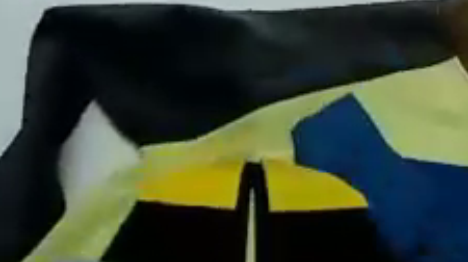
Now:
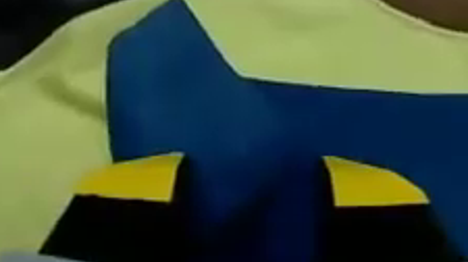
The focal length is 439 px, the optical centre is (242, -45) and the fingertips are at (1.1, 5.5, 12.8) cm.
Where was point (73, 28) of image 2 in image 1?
[262, 113]
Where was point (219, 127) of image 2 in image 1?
[384, 194]
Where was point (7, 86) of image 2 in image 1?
[192, 156]
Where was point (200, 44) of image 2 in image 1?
[369, 132]
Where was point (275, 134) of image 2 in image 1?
[423, 200]
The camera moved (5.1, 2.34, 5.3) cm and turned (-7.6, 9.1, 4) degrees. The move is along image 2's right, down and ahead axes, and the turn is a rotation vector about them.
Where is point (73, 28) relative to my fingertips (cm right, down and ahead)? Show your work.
Same point in image 1: (262, 113)
Lens distortion: too large to triangulate
Depth ~ 17.4 cm
Right of the camera ~ -7.1 cm
Down from the camera ~ 3.1 cm
From the fingertips = (right, down, depth) - fingertips = (-7.1, 3.1, 17.4) - (1.1, 5.5, 12.8) = (-8.2, -2.4, 4.6) cm
Between the fingers? no
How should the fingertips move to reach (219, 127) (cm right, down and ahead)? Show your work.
Same point in image 1: (384, 194)
Lens distortion: too large to triangulate
Depth ~ 13.4 cm
Right of the camera ~ -0.7 cm
Down from the camera ~ 5.6 cm
From the fingertips = (right, down, depth) - fingertips = (-0.7, 5.6, 13.4) - (1.1, 5.5, 12.8) = (-1.8, 0.1, 0.6) cm
Between the fingers? maybe
